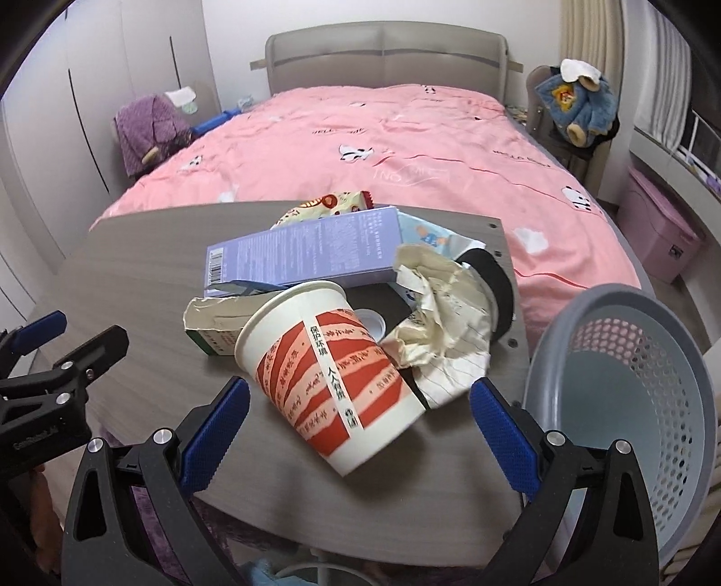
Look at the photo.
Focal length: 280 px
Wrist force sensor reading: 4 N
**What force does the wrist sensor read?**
4 N

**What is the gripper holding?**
Nothing

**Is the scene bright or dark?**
Bright

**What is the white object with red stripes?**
A paper cup

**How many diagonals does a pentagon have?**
A pentagon has five diagonals.

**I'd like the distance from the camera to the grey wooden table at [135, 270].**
26.2 cm.

